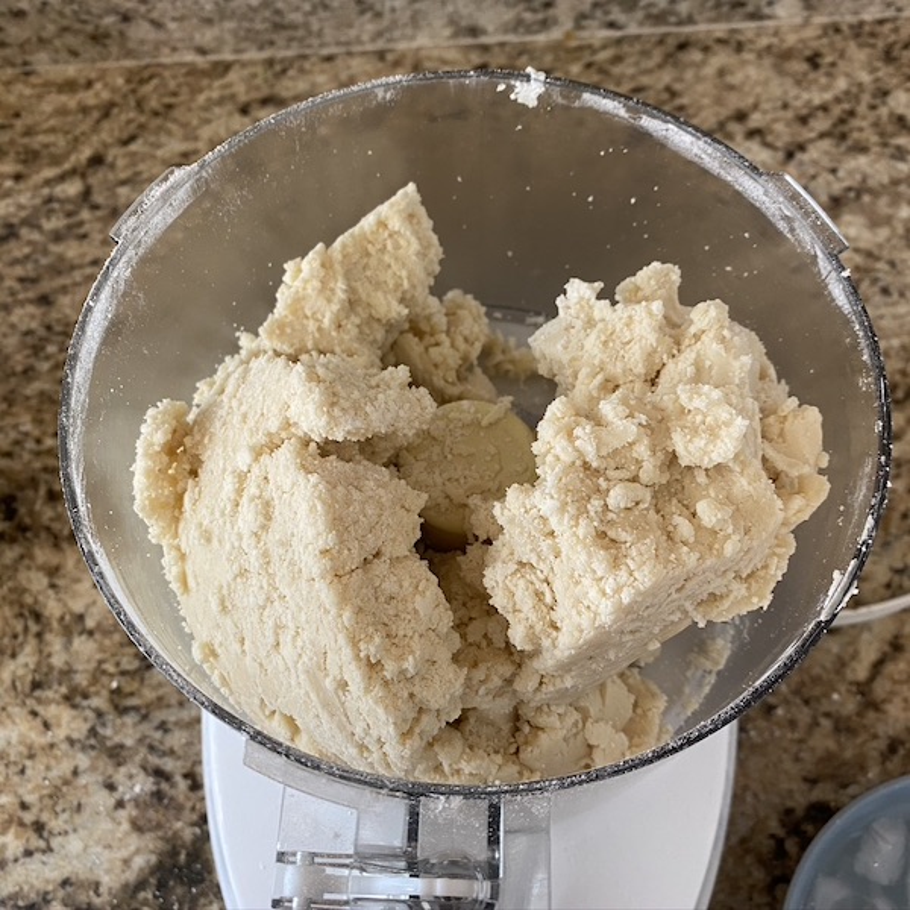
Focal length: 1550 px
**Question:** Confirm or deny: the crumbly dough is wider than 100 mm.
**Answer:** Yes

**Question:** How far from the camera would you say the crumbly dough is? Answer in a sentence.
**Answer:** The crumbly dough sits about 390 mm away.

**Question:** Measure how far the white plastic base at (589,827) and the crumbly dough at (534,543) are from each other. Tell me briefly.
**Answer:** Approximately 116 mm.

